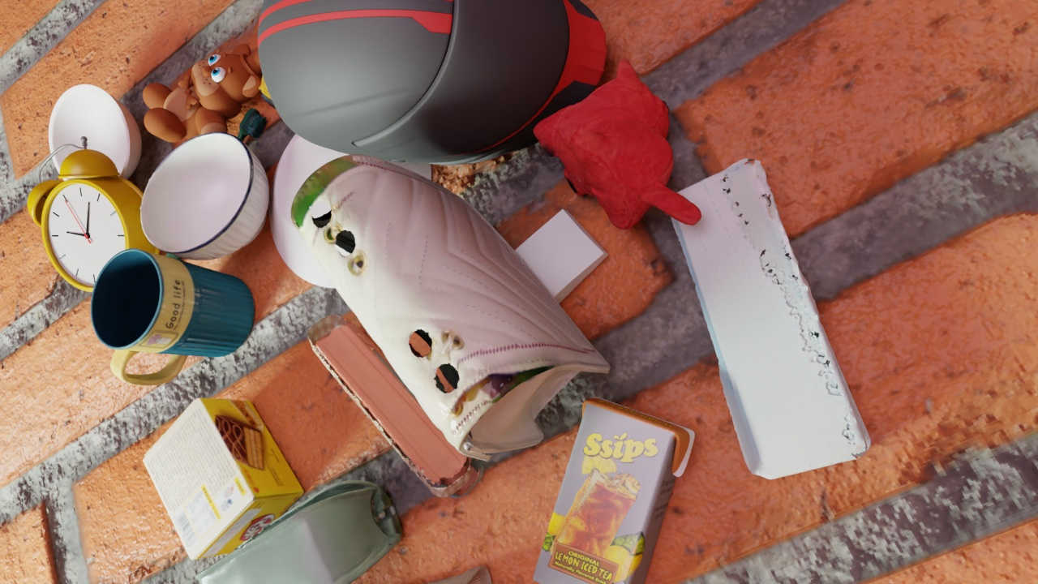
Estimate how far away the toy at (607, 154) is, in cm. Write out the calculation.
Edges: (594, 90), (693, 224)
Real size ≈ 11.2 cm
Apparent size = sqrt((693 - 594)^2 + (224 - 90)^2) = 167 px
Focal length ≈ 740 px
Depth = focal length * real size / apparent size = 740 * 11.2 / 167 = 49.6 cm
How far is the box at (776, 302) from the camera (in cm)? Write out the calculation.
Edges: (702, 179), (814, 470)
Real size ≈ 20.1 cm
Apparent size = sqrt((814 - 702)^2 + (470 - 179)^2) = 312 px
Depth = focal length * real size / apparent size = 740 * 20.1 / 312 = 47.7 cm
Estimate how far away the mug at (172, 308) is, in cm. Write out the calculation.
Edges: (90, 317), (254, 317)
Real size ≈ 14.3 cm
Apparent size = 254 - 90 = 164 px
Depth = focal length * real size / apparent size = 740 * 14.3 / 164 = 64.5 cm
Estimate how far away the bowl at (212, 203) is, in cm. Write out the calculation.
Edges: (142, 196), (269, 196)
Real size ≈ 11.4 cm
Apparent size = 269 - 142 = 127 px
Depth = focal length * real size / apparent size = 740 * 11.4 / 127 = 66.4 cm
